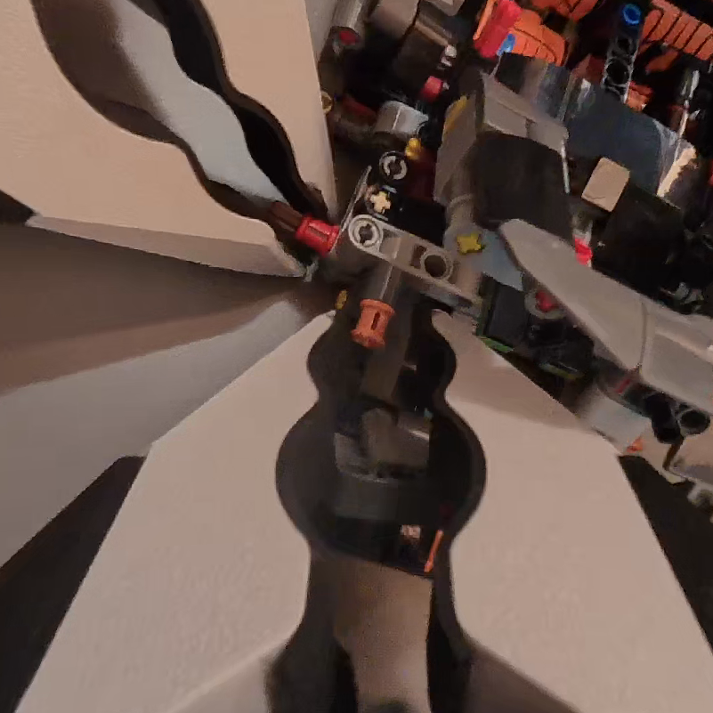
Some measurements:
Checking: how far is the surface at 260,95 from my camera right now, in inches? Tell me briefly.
Close to 5.0 inches.
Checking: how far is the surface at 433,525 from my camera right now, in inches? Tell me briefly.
Close to 5.1 inches.
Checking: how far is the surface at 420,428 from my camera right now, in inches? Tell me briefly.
Close to 5.6 inches.
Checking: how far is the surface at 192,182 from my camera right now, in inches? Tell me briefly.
Close to 5.0 inches.
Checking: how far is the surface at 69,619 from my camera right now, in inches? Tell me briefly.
Close to 2.8 inches.
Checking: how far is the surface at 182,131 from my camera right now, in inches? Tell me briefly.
Close to 6.5 inches.
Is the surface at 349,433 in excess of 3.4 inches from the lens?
Yep
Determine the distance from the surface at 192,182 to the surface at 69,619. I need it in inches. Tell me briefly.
My estimate is 3.1 inches.
